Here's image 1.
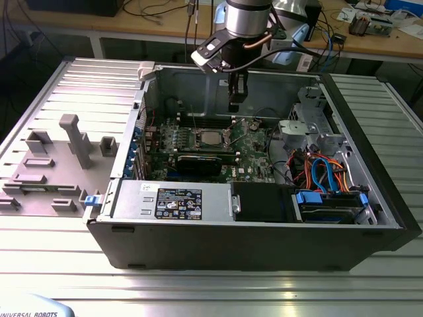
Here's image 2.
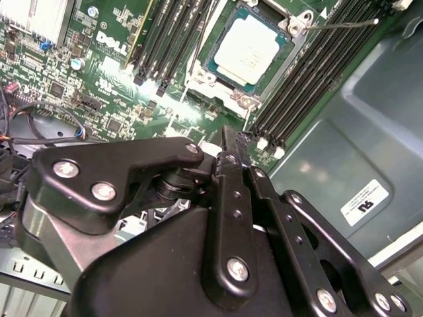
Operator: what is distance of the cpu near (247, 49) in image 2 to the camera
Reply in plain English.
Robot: It's 8.3 inches away.
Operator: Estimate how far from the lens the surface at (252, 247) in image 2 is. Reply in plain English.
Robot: Looks like 2.8 inches.
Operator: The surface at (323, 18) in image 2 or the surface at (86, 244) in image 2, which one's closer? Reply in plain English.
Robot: The surface at (86, 244) in image 2 is closest.
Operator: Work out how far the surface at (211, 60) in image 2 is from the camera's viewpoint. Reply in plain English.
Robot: Estimated at 8.6 inches.
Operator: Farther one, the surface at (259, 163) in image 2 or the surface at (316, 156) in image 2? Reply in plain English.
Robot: Looks like the surface at (259, 163) in image 2.
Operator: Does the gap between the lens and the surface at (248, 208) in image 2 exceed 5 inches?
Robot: No.
